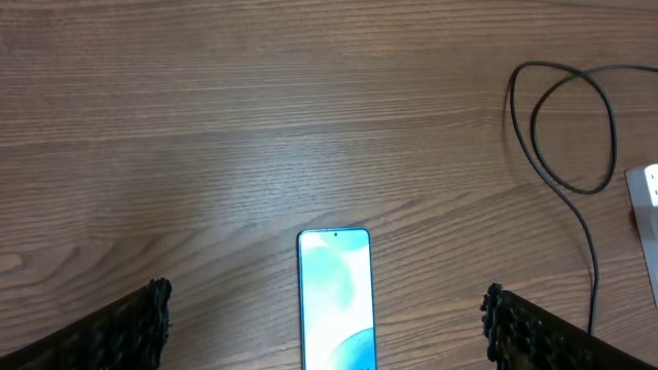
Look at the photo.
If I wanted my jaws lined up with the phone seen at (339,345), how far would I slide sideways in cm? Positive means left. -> -1.0
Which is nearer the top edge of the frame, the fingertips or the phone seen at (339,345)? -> the fingertips
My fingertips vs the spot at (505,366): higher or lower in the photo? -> higher
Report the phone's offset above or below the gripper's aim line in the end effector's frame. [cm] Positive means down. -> 21.3
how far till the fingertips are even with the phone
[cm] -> 15.4
